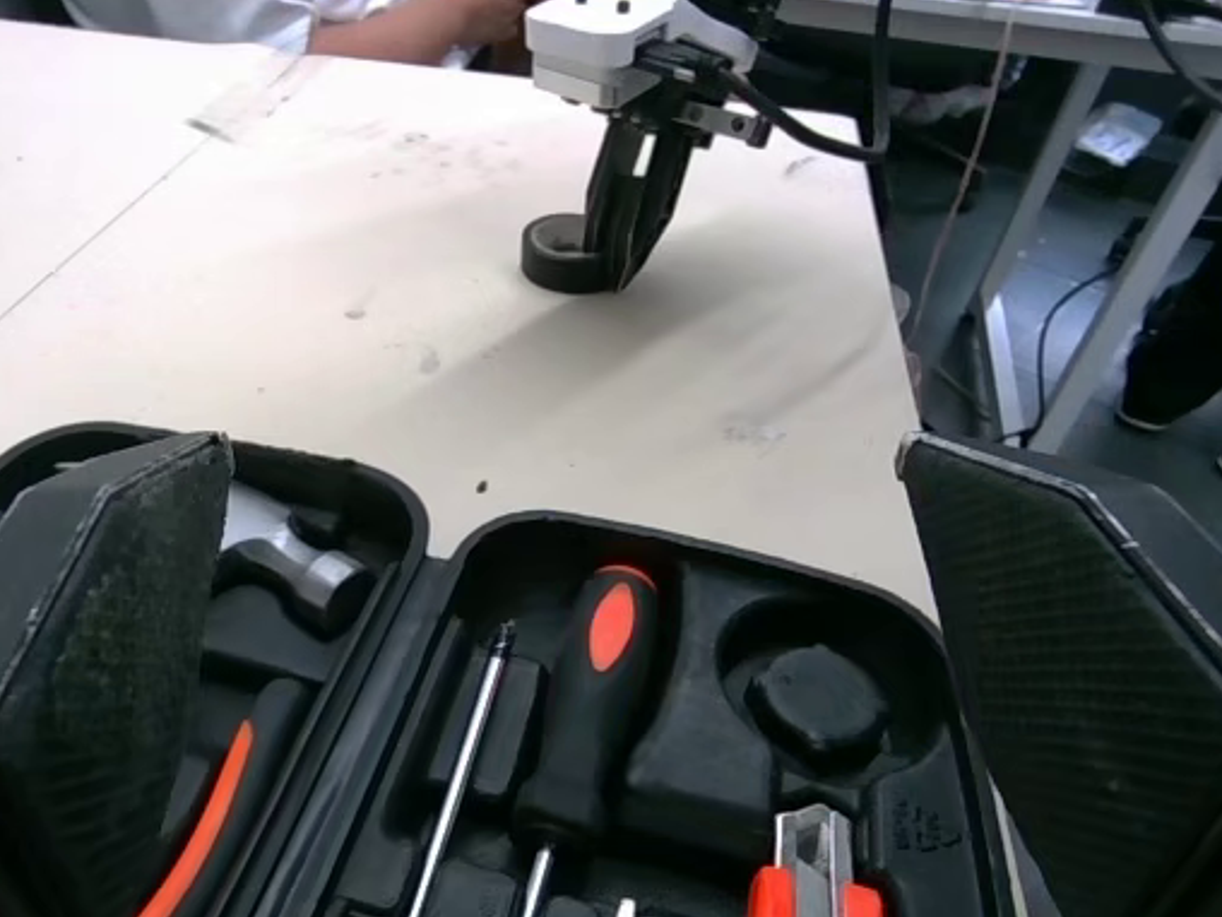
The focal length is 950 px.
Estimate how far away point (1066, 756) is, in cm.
7.1
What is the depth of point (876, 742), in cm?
24.4
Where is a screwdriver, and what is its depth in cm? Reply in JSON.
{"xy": [609, 636], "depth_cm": 25.4}
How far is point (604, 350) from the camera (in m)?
0.39
